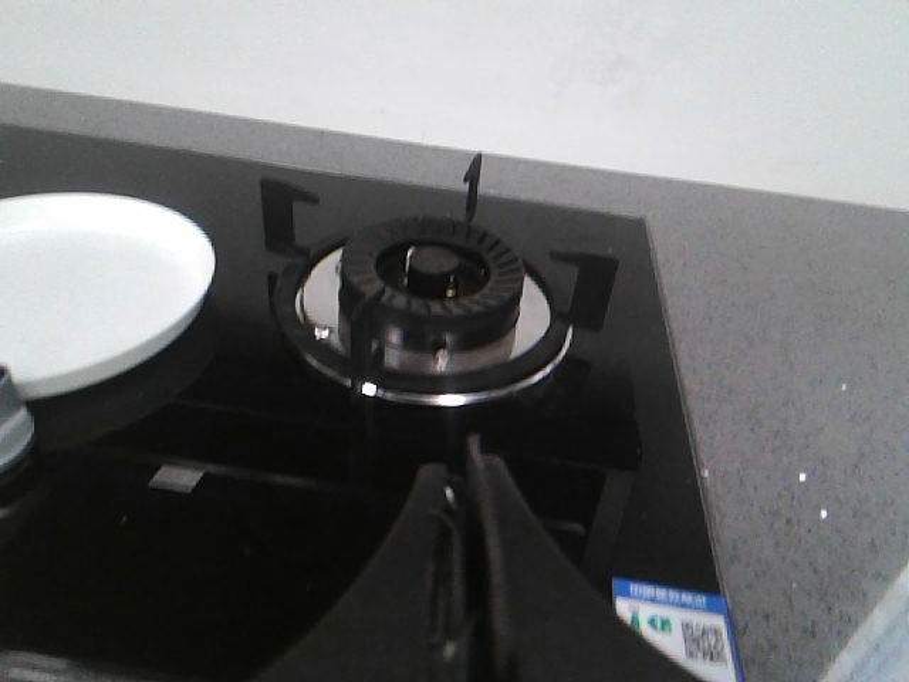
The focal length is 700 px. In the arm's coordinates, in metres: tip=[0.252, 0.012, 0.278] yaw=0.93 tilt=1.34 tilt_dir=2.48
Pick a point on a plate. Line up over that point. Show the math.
Plate: pixel (85, 284)
Where the gripper would land: below the image
Error right in the image ~ -0.209 m
Error up in the image ~ 0.281 m
Image right, in the arm's axes = (cos(yaw), sin(yaw)) = (cos(0.93), sin(0.93)) = (0.598, 0.802)
Image up, in the arm's axes = (-sin(yaw), cos(yaw)) = (-0.802, 0.598)
Move = error right * image right + error up * image up = -0.209 * (0.598, 0.802) + 0.281 * (-0.802, 0.598) = (-0.350, 0.000) m
New position = tip + move = (0.252, 0.012) + (-0.350, 0.000) = (-0.098, 0.012) m
Length of the move = sqrt((-0.350)**2 + 0.000**2) = 0.350 m
Lined up before moving (within 0.02 m)? 0.350 >= 0.02, so no
